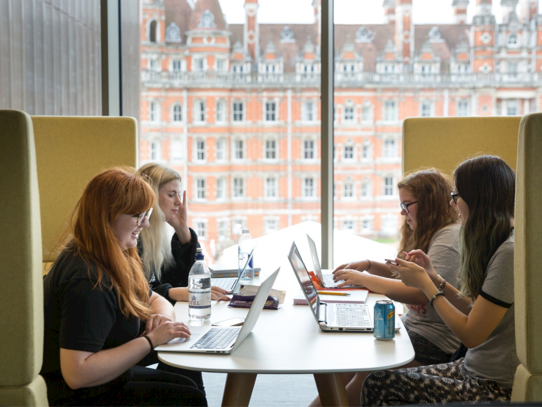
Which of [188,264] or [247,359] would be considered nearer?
[247,359]

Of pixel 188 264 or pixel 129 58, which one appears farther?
pixel 129 58

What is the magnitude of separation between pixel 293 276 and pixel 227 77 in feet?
6.30

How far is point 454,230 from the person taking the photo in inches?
77.6

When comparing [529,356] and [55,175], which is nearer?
[529,356]

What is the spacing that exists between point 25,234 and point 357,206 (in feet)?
9.36

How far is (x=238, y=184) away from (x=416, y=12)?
67.4 inches

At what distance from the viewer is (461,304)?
178cm

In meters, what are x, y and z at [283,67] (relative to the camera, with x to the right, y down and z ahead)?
(0.09, -0.96, 3.83)

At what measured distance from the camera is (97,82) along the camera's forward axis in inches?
142

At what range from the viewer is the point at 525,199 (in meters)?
1.22

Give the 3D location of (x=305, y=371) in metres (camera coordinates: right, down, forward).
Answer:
(0.08, 0.40, 1.29)

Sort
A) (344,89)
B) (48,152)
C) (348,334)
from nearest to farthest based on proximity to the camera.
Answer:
(348,334) < (48,152) < (344,89)

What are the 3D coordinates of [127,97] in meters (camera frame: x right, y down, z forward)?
(-0.98, -0.73, 3.75)

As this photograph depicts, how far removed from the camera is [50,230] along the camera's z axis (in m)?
2.89

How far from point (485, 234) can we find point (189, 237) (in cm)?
135

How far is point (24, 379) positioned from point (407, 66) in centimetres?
320

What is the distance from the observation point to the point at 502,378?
1483 millimetres

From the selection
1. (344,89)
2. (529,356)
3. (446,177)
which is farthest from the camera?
(344,89)

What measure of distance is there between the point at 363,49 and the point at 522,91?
3.68 ft

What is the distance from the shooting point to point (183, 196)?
8.37 feet

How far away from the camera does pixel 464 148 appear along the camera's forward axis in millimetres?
2869

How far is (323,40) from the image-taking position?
3.49 metres
